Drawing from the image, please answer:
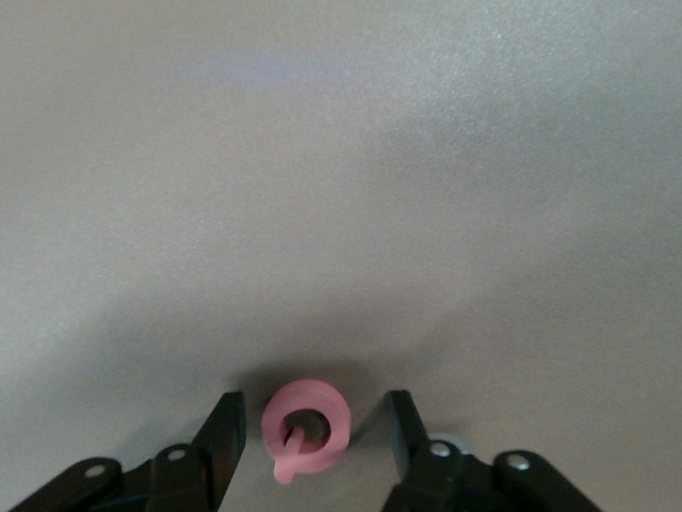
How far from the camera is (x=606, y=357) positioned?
0.482 feet

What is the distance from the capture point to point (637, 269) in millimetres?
142

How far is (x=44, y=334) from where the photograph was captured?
0.520 ft

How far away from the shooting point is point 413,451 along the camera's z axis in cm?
11.6

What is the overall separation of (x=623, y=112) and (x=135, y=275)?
0.590 feet

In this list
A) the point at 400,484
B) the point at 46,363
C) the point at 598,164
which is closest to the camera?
the point at 400,484

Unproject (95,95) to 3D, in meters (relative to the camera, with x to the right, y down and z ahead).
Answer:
(-0.089, -0.058, 0.146)

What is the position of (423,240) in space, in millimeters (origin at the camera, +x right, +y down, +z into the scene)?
(28, -6, 146)

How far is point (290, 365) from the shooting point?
154mm

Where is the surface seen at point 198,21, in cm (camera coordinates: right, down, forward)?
(-5.0, -8.1, 14.1)

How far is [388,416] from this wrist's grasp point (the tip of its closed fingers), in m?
0.029

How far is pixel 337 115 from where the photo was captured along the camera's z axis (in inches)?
5.59

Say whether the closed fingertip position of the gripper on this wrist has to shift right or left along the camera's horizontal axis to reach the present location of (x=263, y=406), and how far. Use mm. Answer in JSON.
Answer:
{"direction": "left", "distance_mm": 20}

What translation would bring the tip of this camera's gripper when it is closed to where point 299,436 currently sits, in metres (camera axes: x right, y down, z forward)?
(-0.005, 0.005, -0.014)

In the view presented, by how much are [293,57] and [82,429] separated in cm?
16.4

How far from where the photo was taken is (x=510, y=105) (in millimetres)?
138

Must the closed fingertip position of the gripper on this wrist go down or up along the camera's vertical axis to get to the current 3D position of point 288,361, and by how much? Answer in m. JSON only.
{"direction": "up", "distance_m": 0.021}

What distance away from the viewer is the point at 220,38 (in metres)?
0.141

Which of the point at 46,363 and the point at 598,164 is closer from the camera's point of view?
the point at 598,164

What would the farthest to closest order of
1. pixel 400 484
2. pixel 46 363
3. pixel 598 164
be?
pixel 46 363
pixel 598 164
pixel 400 484

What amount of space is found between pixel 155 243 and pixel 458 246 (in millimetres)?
110

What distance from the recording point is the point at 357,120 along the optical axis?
142 mm

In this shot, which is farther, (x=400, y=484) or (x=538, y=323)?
(x=538, y=323)

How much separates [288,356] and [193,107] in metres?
0.096

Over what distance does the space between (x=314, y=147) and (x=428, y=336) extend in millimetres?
79

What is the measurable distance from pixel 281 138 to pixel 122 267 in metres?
0.077

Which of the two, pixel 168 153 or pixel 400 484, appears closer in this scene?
pixel 400 484
